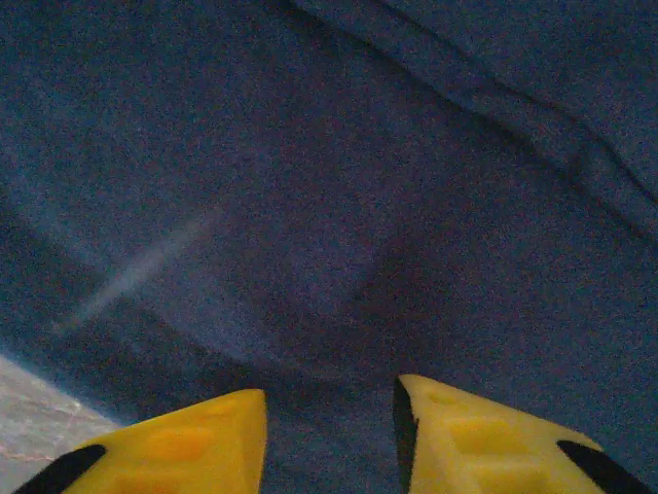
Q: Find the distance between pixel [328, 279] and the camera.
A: Somewhere near 96 mm.
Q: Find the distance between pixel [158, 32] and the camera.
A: Somewhere near 76 mm.
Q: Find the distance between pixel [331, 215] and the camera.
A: Somewhere near 90 mm.
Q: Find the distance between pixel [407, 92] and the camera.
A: Somewhere near 82 mm.
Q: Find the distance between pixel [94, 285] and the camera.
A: Somewhere near 94 mm.
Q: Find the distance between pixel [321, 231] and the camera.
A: Somewhere near 92 mm.
